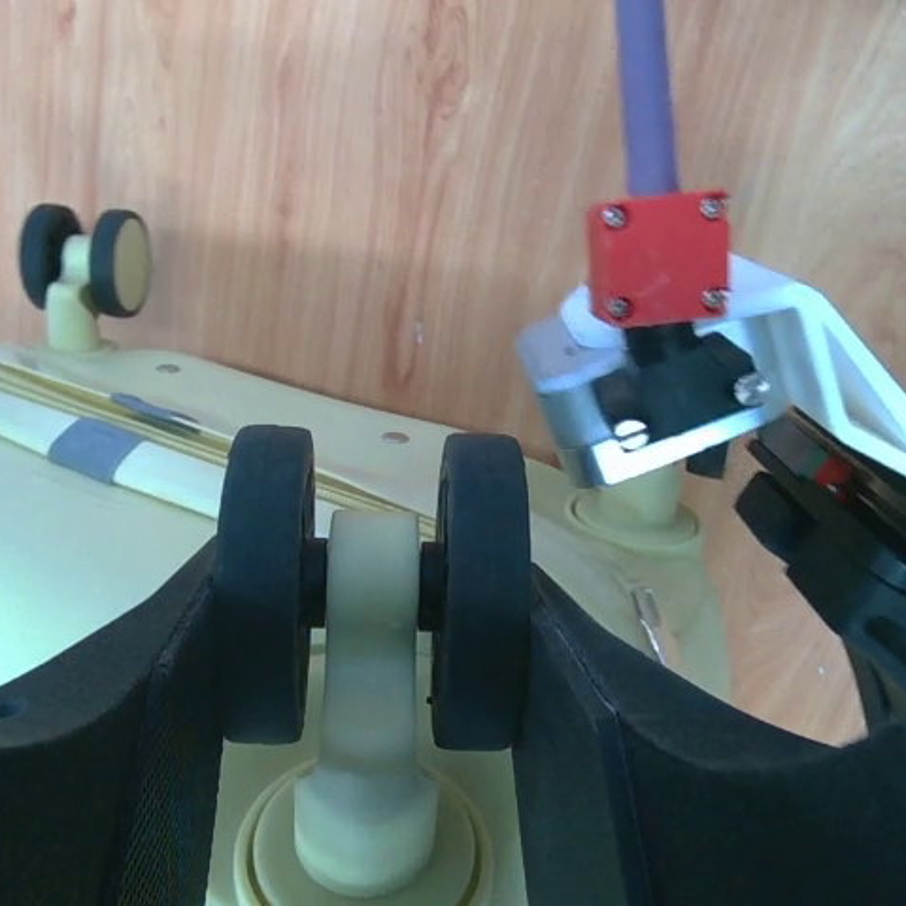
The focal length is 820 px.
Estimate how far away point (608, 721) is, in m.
0.079
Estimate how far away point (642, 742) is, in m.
0.070
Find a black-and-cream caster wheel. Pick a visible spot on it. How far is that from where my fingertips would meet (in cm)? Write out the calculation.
Where the fingertips would meet: at (389, 563), depth ≈ 14.9 cm
Black-and-cream caster wheel: at (476, 595), depth ≈ 11.4 cm
Ahead = object depth - fingertip depth = 11.4 - 14.9 = -3.5 cm
Right of the fingertips ≈ 1.2 cm
Down from the fingertips ≈ 0.0 cm
Distance = sqrt(ahead^2 + right^2 + down^2) = sqrt((-3.5)^2 + 1.2^2 + 0.0^2) = 3.7 cm
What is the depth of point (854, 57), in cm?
28.9
